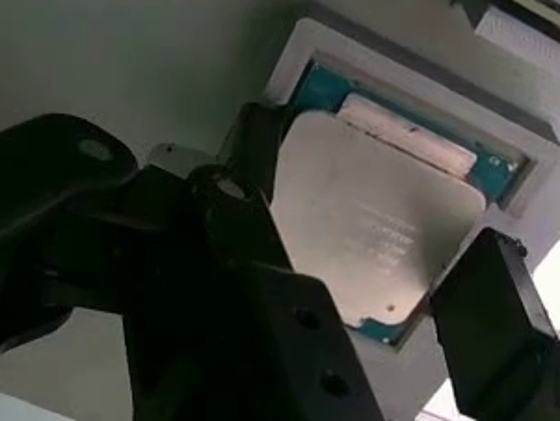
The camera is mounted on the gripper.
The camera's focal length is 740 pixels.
measured depth of the cpu at pixel 373,231:
15.0 centimetres
measured depth of point 440,25:
14.3 centimetres
measured depth of point 514,189:
14.6 centimetres
measured depth of point 47,235:
10.0 centimetres
measured depth of point 419,261:
15.3 centimetres
measured depth of point 531,107:
14.8 centimetres
